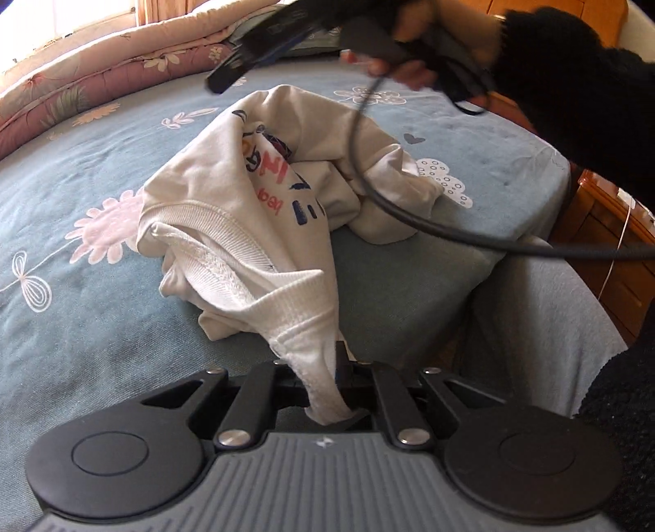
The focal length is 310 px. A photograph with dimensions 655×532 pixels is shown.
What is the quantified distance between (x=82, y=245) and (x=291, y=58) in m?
0.97

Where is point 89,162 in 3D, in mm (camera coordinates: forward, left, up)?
(384, 408, 199)

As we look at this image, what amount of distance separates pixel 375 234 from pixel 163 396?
23.4 cm

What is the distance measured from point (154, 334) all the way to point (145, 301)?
34 millimetres

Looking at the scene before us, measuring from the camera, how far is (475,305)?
0.35m

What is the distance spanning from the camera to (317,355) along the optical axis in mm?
108

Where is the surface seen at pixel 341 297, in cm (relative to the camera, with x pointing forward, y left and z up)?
(24.1, -1.3, -1.6)

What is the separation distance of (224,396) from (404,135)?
0.49m

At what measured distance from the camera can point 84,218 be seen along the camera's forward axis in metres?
0.29

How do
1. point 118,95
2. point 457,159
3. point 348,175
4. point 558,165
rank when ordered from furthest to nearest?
point 118,95 > point 558,165 > point 457,159 > point 348,175

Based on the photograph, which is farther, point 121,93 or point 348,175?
point 121,93

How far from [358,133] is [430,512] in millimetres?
275

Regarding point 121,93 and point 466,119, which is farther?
point 121,93

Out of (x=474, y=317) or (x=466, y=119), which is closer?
(x=474, y=317)

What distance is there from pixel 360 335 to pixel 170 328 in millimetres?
144

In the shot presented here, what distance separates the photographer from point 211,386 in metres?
0.08

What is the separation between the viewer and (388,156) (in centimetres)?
26.1

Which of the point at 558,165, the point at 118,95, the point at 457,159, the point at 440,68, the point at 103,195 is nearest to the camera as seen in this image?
the point at 440,68

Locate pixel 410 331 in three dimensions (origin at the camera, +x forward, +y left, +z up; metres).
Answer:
(0.232, -0.068, -0.043)

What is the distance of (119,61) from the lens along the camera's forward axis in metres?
0.61

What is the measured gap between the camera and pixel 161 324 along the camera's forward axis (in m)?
0.21

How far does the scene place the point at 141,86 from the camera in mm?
687

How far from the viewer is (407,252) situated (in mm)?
281
